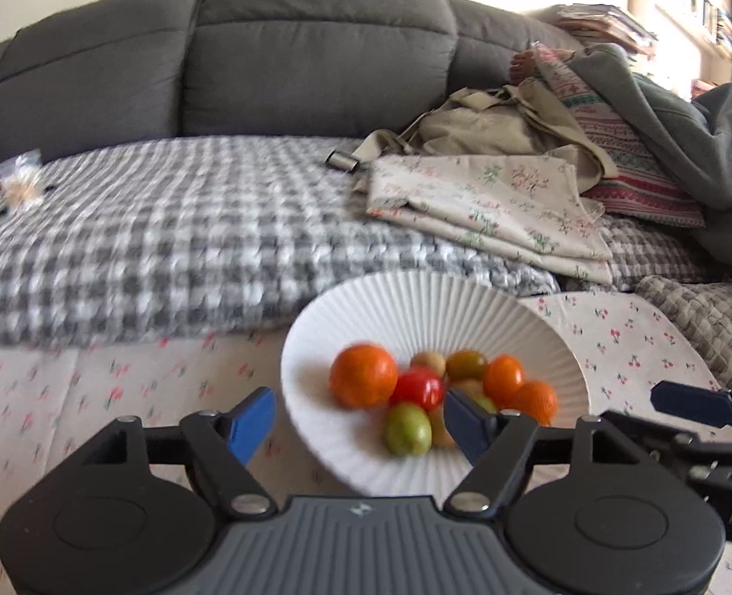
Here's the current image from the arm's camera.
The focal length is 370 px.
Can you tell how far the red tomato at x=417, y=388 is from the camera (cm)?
23.0
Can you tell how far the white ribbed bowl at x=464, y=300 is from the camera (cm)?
31.3
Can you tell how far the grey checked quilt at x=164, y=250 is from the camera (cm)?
29.5
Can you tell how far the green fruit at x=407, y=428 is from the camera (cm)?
19.9
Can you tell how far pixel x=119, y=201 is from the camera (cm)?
35.0
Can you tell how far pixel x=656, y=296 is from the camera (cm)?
36.3
